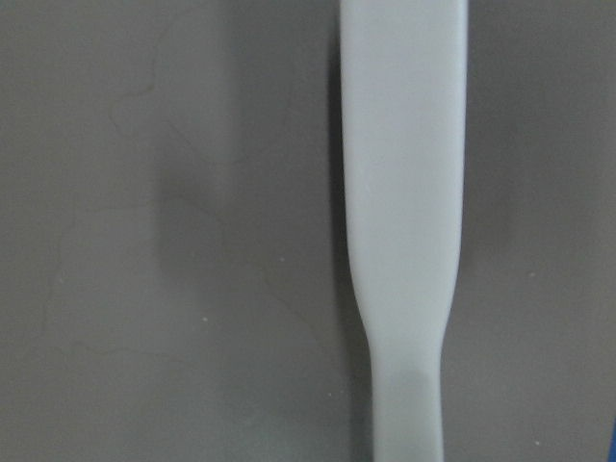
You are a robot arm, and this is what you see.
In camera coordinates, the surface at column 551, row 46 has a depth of 0.187 m.
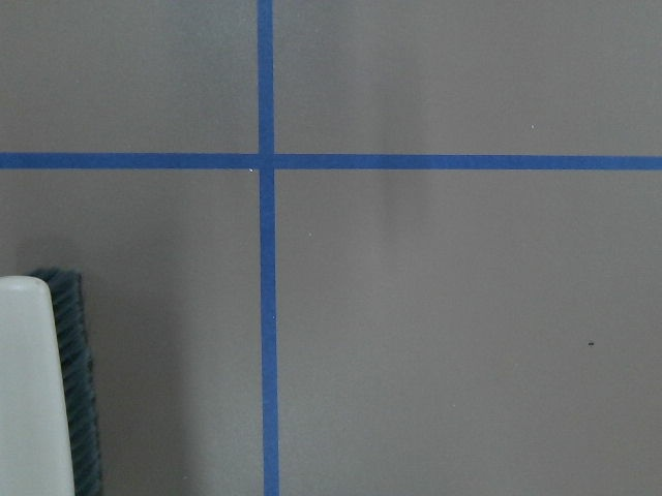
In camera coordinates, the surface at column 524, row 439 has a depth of 0.338 m.
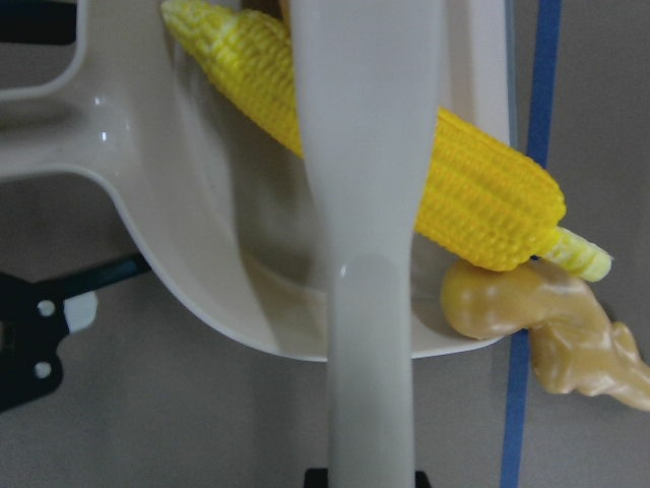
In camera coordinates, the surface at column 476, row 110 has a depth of 0.216 m.
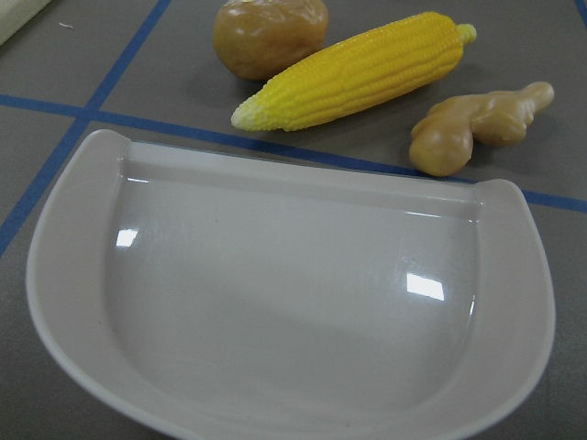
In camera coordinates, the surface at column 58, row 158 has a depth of 0.262 m.
